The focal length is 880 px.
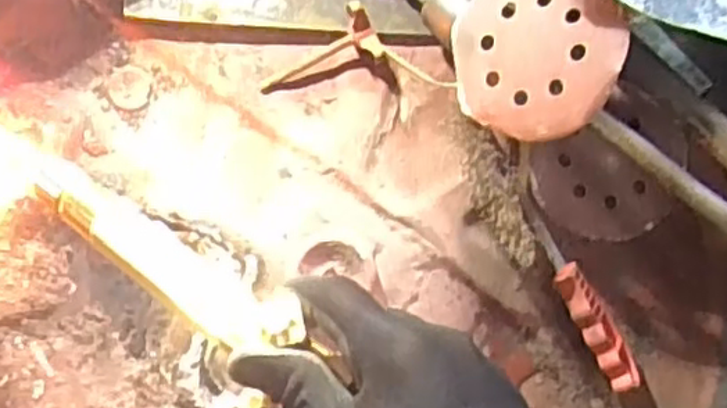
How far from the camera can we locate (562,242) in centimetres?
64.6

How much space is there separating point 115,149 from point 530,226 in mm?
295

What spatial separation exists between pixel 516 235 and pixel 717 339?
6.97 inches

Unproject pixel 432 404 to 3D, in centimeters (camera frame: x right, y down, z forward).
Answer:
(2.5, 7.4, 32.5)

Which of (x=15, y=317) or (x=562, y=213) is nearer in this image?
(x=15, y=317)

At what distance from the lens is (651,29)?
66.2cm

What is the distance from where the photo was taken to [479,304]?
627mm

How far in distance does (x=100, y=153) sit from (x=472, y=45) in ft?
0.88

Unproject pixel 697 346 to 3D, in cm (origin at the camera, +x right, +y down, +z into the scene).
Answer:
(24.3, 10.4, 65.0)

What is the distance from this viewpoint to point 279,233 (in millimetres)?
599

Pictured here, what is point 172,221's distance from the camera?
0.60m

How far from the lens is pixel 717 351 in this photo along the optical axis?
2.116 feet

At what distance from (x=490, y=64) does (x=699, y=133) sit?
0.457ft

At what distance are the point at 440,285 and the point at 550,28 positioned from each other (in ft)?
0.61

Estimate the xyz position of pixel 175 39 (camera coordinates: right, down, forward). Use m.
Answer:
(-0.135, -0.118, 0.626)

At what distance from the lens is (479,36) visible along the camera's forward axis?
58.8 cm

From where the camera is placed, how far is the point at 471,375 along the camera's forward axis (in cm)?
34.5

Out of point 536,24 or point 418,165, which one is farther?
point 418,165

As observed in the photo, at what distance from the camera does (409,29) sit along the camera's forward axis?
64.1cm

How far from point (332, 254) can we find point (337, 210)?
0.05 meters
